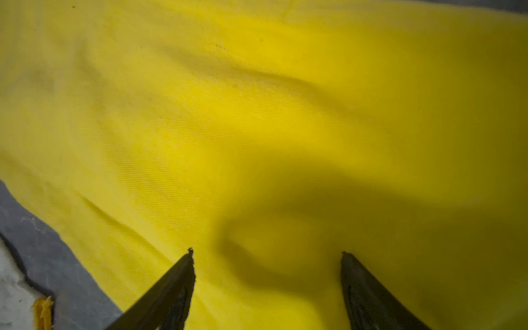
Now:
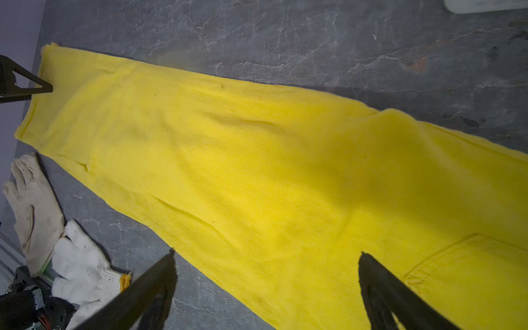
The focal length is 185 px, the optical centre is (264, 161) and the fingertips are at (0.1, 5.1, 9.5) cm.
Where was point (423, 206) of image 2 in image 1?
out of view
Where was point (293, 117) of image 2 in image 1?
[362, 71]
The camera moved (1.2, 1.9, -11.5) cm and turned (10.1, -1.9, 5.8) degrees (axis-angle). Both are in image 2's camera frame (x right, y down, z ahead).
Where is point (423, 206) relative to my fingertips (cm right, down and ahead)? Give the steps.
Match in image 1: out of view, so can't triangulate
Depth: about 14.9 cm
Right of the camera: about 12.8 cm
Down from the camera: about 3.4 cm
Offset = (right, down, depth) - fingertips = (12.8, 3.4, 14.9) - (0.1, 5.1, 9.5) = (12.7, -1.7, 5.4) cm
Between the fingers? no
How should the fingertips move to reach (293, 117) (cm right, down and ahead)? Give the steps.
Match in image 1: (362, 71)
Lens distortion: small
Corrected for the turn = (362, 71) rotated by (-10.1, 1.9, -5.8) degrees = (355, 98)
Disparity in x = 355 - 293 = 62 px
Pixels from centre = 355 - 264 = 91 px
Depth = (focal length * move right - pixels from centre * move ahead) / disparity = (185 * 1.2 - 91 * (-11.5)) / 62 = (222 - (-1046.5)) / 62 = 1268.5 / 62 = 20.5 cm
Right of the camera: about 3.2 cm
Down from the camera: about -4.5 cm
Offset = (right, down, depth) - fingertips = (3.2, -4.5, 20.5) - (0.1, 5.1, 9.5) = (3.1, -9.6, 11.0) cm
Between the fingers? no
